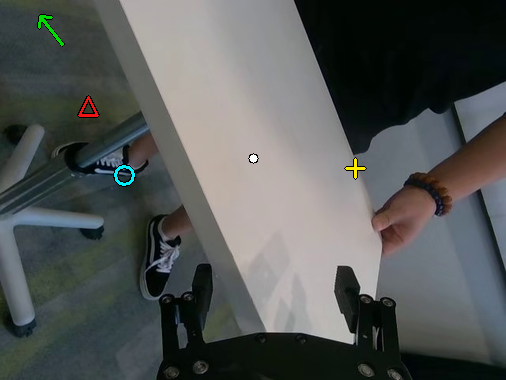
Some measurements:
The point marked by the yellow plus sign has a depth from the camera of 486mm.
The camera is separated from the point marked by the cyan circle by 1053mm.
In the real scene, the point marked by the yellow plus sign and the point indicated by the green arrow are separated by 1108mm, point to point.
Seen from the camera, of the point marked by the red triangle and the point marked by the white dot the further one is the point marked by the red triangle.
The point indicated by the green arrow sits 987mm from the camera.
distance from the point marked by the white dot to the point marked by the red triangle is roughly 1034mm
